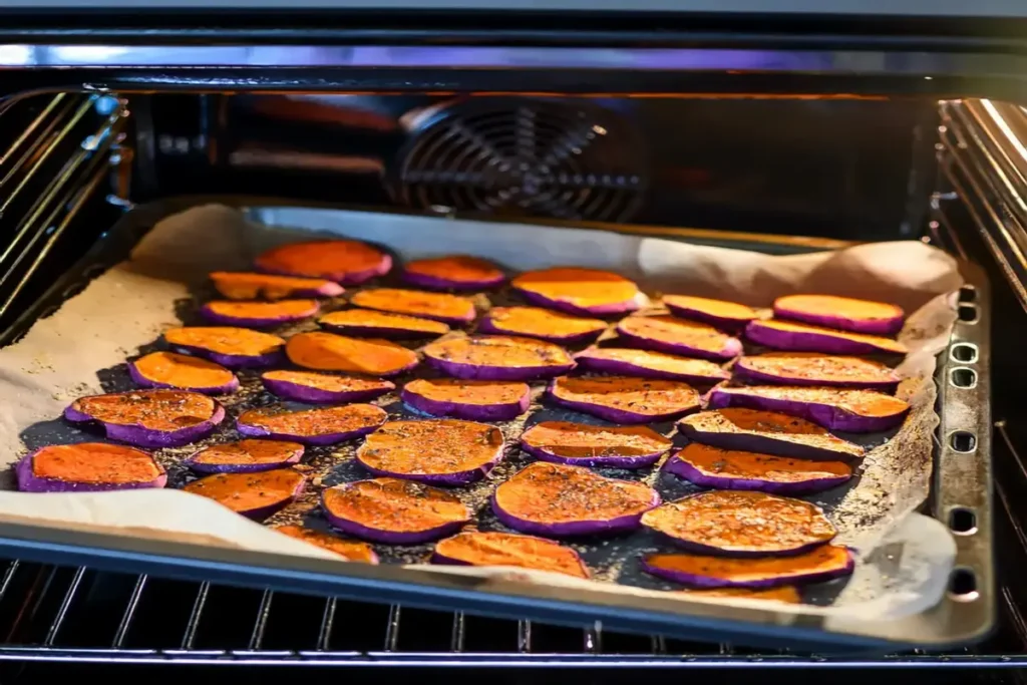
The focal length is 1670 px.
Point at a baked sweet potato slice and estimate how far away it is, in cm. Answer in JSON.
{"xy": [818, 405], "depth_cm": 80.2}
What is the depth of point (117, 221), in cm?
94.8
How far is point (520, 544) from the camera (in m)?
0.705
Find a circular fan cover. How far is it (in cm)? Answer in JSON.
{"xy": [523, 160], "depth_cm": 92.1}
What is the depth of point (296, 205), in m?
0.968
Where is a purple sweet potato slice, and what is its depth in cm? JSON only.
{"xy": [751, 569], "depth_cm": 68.1}
